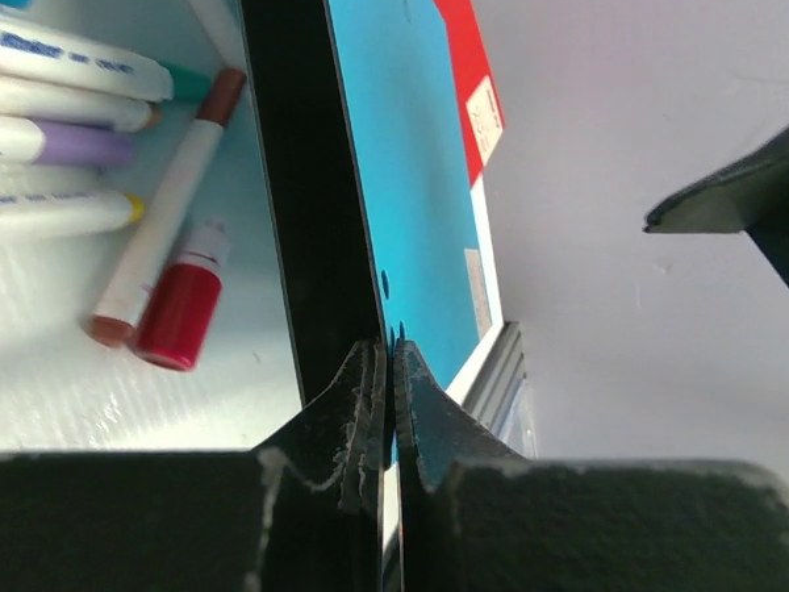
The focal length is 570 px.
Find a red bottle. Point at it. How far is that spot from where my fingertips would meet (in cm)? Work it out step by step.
Where the fingertips would meet: at (391, 353), depth ≈ 14.9 cm
Red bottle: at (174, 325), depth ≈ 18.9 cm
Ahead = object depth - fingertip depth = 18.9 - 14.9 = 4.0 cm
Right of the fingertips ≈ -7.2 cm
Down from the fingertips ≈ -0.4 cm
Total distance = √(ahead² + right² + down²) = √(4.0² + (-7.2)² + (-0.4)²) = 8.2 cm
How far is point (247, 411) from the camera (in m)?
0.243
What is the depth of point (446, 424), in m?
0.088
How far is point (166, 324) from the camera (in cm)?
18.8
